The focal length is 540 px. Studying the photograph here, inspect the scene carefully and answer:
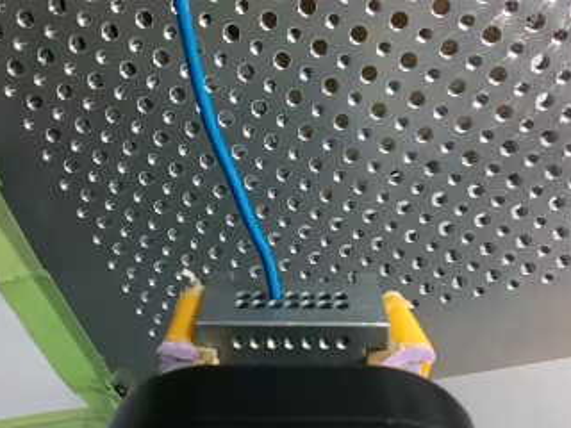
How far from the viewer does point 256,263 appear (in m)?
0.341

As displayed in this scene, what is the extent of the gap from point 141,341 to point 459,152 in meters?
0.251

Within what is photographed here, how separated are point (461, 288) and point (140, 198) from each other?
0.206 meters

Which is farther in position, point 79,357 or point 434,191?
point 79,357

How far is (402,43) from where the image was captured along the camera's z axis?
10.55 inches

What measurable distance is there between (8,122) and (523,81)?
281mm

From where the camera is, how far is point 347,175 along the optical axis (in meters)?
0.305

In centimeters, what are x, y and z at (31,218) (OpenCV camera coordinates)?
(-16.1, 0.3, 34.1)

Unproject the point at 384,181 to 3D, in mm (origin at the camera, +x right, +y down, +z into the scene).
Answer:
(56, -19, 304)

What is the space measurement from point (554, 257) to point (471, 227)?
53mm

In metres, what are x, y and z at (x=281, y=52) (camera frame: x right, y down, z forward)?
(-0.002, -0.082, 0.277)

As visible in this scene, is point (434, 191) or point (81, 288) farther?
point (81, 288)

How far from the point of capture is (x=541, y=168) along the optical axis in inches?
11.44

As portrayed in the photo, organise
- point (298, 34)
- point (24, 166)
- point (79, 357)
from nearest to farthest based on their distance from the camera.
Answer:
point (298, 34) → point (24, 166) → point (79, 357)

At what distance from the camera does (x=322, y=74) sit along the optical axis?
0.915ft

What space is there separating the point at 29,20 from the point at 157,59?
68 mm

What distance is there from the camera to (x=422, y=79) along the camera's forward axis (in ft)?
0.902

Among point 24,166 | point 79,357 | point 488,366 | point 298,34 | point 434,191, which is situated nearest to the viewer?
point 298,34

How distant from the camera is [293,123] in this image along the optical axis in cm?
29.3

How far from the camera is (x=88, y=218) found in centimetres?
33.7

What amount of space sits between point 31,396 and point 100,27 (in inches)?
12.12

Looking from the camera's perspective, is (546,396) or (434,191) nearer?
(434,191)

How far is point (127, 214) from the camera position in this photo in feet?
1.098
